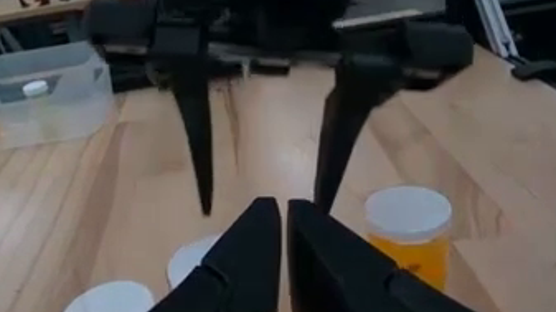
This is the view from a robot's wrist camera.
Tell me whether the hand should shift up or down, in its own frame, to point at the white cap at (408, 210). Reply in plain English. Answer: To aim directly at the white cap at (408, 210), the end effector must shift, in its own frame, down.
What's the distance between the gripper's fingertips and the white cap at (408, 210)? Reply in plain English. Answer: Measured from the fingertips, the white cap at (408, 210) is 19.5 cm away.
